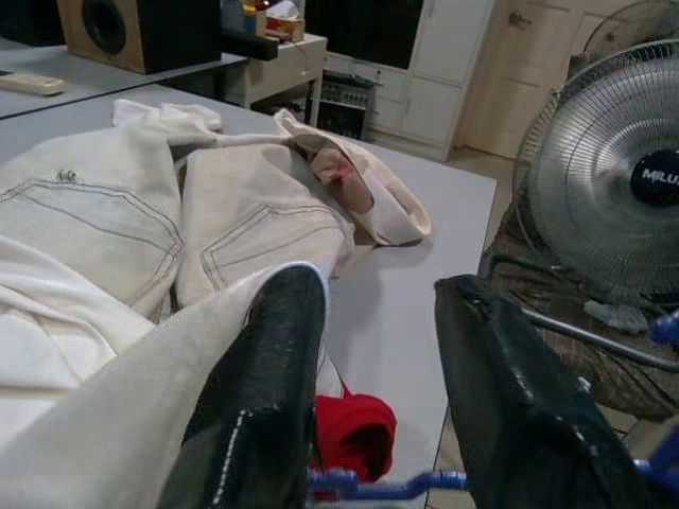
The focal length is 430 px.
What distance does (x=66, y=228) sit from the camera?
11.88 inches

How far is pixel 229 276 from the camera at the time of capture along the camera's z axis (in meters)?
0.317

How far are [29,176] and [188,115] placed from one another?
316 millimetres

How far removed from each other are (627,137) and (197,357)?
0.836 m

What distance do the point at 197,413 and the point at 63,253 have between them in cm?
28.0

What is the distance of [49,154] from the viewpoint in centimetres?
35.0

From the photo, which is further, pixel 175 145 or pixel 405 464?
pixel 175 145

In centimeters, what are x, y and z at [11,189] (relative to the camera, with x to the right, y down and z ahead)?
(-24.8, -4.9, 31.9)

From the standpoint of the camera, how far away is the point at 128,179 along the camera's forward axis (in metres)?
0.346

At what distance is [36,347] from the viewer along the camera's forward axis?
206 millimetres

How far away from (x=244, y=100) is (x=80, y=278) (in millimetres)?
1084

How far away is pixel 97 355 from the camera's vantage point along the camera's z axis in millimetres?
210

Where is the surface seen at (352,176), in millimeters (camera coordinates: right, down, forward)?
(9, -73, 401)

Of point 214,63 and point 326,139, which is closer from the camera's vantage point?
point 326,139

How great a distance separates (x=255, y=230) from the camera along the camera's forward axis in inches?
13.96

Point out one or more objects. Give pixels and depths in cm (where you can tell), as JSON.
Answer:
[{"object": "blue bar", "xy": [386, 488]}, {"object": "fan", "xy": [610, 169], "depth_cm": 74.0}]

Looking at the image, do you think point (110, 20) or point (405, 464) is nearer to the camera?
point (405, 464)

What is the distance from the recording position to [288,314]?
7.6cm
